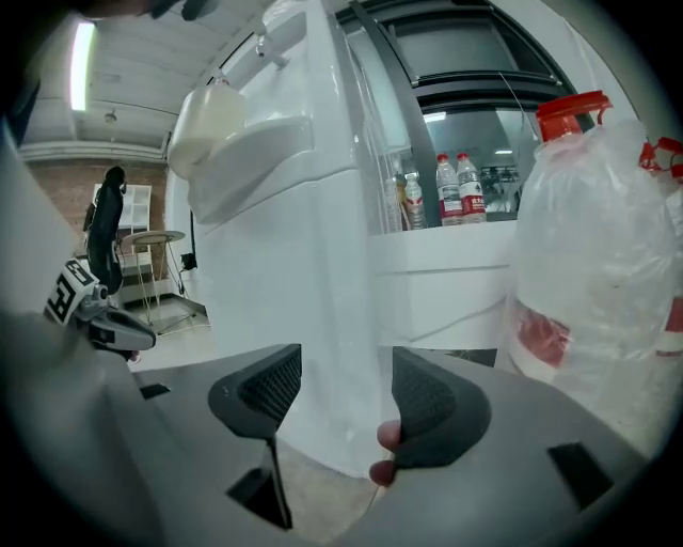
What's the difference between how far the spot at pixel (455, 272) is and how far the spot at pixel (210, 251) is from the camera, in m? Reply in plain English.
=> My estimate is 0.15 metres.
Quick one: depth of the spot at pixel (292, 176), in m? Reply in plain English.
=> The spot at pixel (292, 176) sits about 0.10 metres away.
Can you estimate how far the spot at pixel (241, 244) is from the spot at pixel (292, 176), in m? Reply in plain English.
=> 0.07 metres
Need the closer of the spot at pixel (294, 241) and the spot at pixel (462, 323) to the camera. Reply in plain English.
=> Looks like the spot at pixel (294, 241).
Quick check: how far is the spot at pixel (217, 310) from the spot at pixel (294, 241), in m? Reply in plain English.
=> 0.14 metres
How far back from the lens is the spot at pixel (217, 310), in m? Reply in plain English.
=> It's 0.16 metres away.
